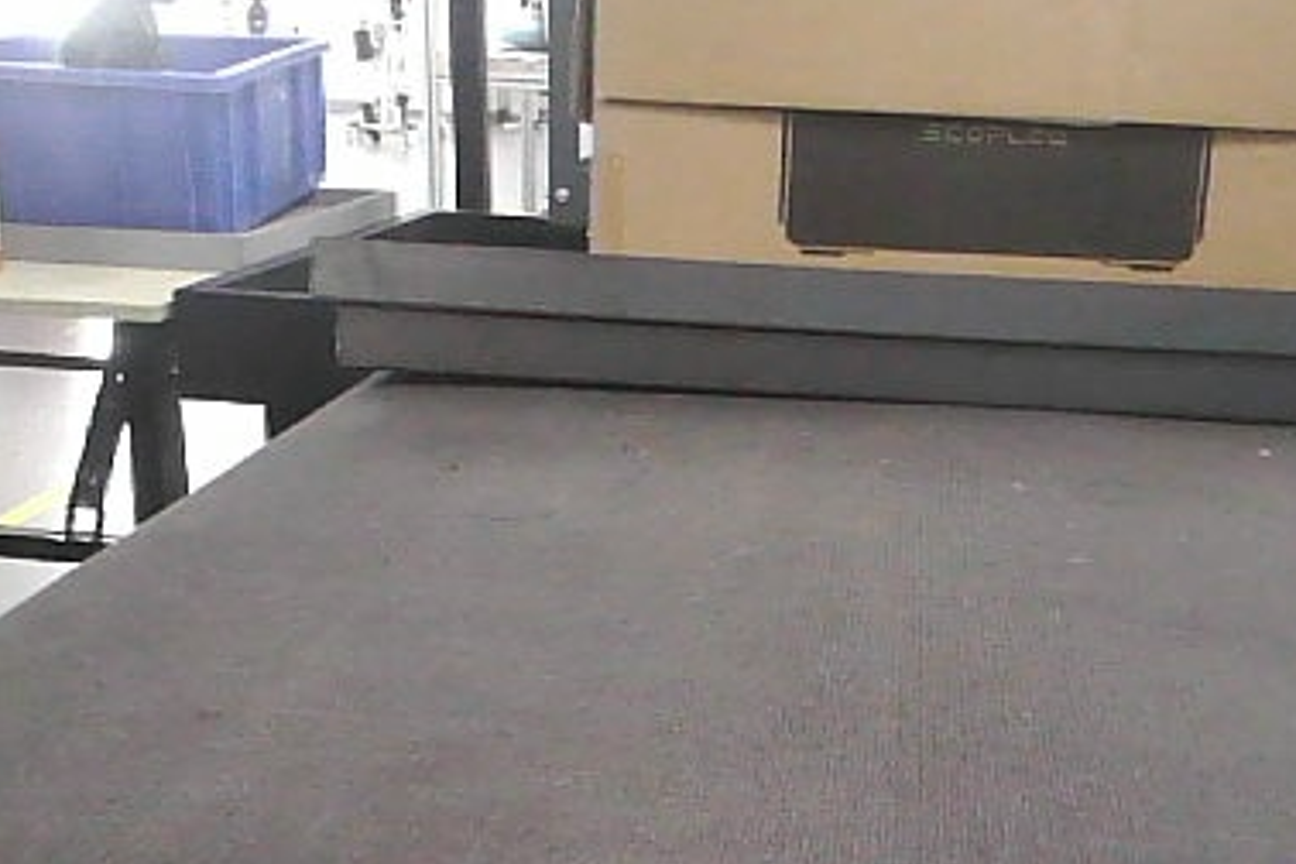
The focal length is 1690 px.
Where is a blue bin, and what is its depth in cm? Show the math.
Position in the image: (197, 145)
Edges: (123, 70), (123, 224)
Span in the image = 224 − 70 = 154 px
Real span ≈ 13.9 cm
Distance from the camera = focal length × real span ÷ span in the image = 1690 × 13.9 ÷ 154 = 152.5 cm
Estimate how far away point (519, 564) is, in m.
0.72
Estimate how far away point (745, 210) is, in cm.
99.8
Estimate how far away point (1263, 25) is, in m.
0.95
